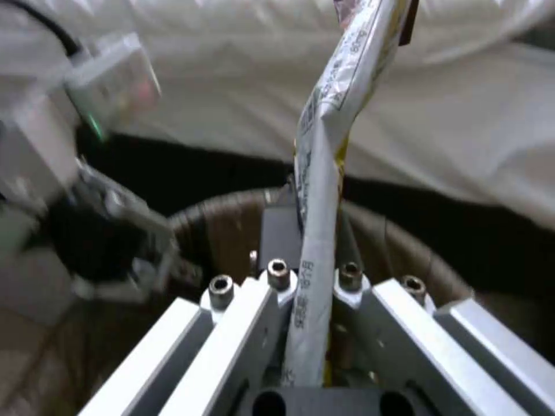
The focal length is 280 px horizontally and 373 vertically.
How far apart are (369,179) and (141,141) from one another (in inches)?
13.79

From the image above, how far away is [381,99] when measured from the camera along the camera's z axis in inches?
15.90

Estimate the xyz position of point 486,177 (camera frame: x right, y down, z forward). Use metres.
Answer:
(0.325, -0.036, 0.434)

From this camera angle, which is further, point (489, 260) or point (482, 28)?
point (489, 260)

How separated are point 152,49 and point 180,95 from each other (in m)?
0.050

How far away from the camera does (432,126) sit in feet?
1.375

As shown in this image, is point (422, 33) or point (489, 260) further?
point (489, 260)

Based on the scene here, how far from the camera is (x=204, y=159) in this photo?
1.414 feet

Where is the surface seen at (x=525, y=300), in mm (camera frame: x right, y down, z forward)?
(478, 134, 537)

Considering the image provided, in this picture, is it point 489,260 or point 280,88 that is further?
point 489,260

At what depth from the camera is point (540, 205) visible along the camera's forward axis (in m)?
0.450

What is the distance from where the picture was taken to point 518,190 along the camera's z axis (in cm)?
44.2

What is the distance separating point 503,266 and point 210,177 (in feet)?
1.779

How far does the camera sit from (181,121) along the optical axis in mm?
385

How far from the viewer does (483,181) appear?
0.435 metres

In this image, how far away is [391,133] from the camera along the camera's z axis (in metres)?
0.415

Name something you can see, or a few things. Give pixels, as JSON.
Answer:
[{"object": "snack wrapper", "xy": [326, 167]}]

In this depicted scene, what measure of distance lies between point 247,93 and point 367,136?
179 millimetres
